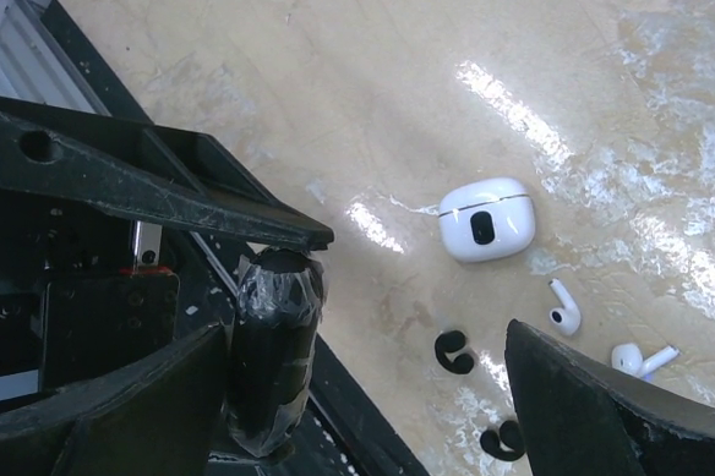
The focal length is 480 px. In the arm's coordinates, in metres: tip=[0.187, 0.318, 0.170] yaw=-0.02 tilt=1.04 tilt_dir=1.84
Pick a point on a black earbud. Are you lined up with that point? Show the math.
Black earbud: pixel (451, 340)
Going straight down, the gripper lands at: (485, 327)
Error right in the picture ≈ -0.019 m
Error up in the picture ≈ -0.008 m
Picture right, in the arm's axes = (cos(yaw), sin(yaw)) = (cos(-0.02), sin(-0.02)) = (1.000, -0.020)
Picture up, in the arm's axes = (-sin(yaw), cos(yaw)) = (0.020, 1.000)
Move = error right × picture right + error up × picture up = -0.019 × (1.000, -0.020) + (-0.008) × (0.020, 1.000) = (-0.019, -0.008) m
Goal = tip + move = (0.187, 0.318) + (-0.019, -0.008) = (0.168, 0.310) m
Length of the move = √((-0.019)² + (-0.008)²) = 0.021 m
Lined up (within 0.02 m)? 0.021 ≥ 0.02, so no
